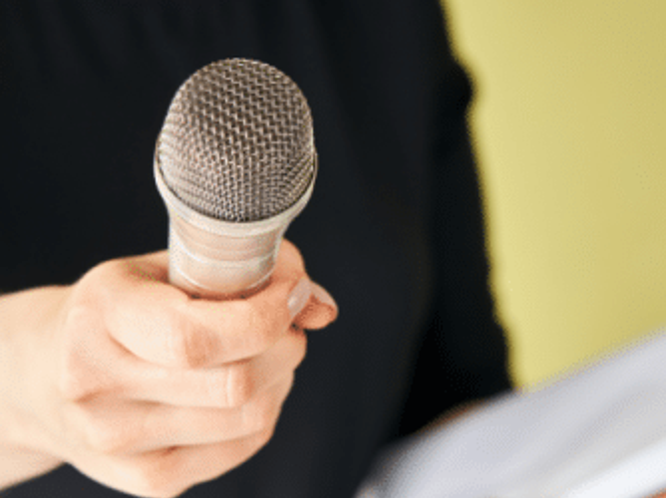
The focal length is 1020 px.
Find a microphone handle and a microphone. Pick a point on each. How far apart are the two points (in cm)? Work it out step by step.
Microphone handle: pixel (222, 248), depth ≈ 31.6 cm
Microphone: pixel (232, 174), depth ≈ 31.6 cm
Difference in the image plane ≈ 2.3 cm
Depth difference = 31.6 − 31.6 = 0.0 cm
Straight-line distance = √(difference in the image plane² + depth difference²) = √(2.3² + 0.0²) = 2.3 cm
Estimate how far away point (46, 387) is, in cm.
36.6
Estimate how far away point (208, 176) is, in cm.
31.7
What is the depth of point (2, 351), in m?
0.386
